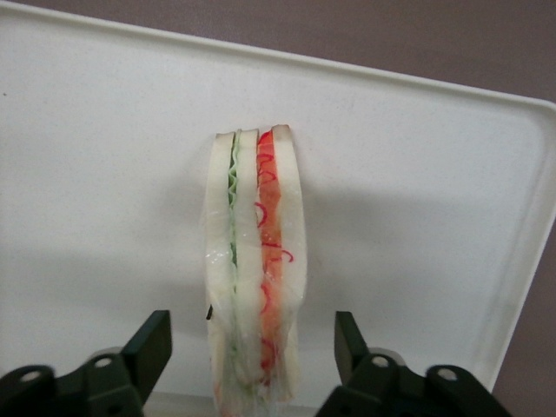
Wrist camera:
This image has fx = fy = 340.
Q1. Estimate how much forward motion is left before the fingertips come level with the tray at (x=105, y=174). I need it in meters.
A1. approximately 0.062 m

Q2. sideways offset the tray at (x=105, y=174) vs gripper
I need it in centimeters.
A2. left 9.9 cm

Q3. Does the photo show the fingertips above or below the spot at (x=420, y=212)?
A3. below

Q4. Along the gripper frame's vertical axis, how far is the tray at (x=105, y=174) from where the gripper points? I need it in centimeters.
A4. up 6.8 cm

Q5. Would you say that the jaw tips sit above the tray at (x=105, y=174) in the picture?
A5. no

